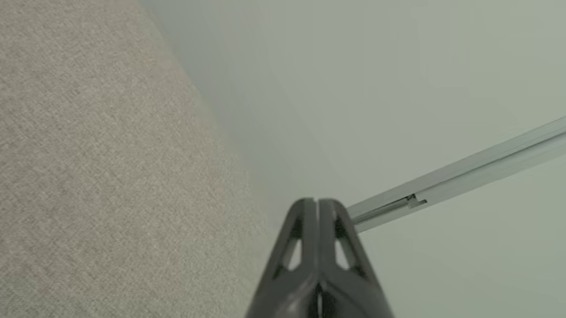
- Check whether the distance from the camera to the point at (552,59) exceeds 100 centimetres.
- no
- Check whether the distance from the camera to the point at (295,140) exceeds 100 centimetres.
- no
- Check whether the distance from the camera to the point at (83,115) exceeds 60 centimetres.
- no
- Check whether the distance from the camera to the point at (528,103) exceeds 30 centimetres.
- yes
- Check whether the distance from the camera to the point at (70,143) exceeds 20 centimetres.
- yes
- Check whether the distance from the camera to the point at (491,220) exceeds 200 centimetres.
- no
